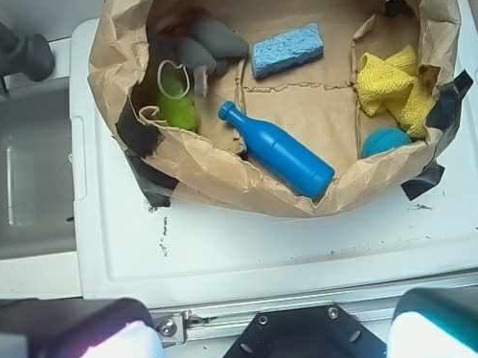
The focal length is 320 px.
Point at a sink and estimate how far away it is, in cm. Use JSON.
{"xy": [19, 177], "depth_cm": 31.6}
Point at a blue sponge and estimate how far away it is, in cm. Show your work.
Pixel: (286, 52)
Opposite edges: (252, 63), (320, 39)
Size in the image = sqrt((320 - 252)**2 + (63 - 39)**2) = 72 px
True size ~ 6.7 cm
Depth = focal length * true size / size in the image = 320 * 6.7 / 72 = 29.8 cm
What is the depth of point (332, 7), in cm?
30.2
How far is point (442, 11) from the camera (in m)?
0.200
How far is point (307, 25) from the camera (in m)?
0.283
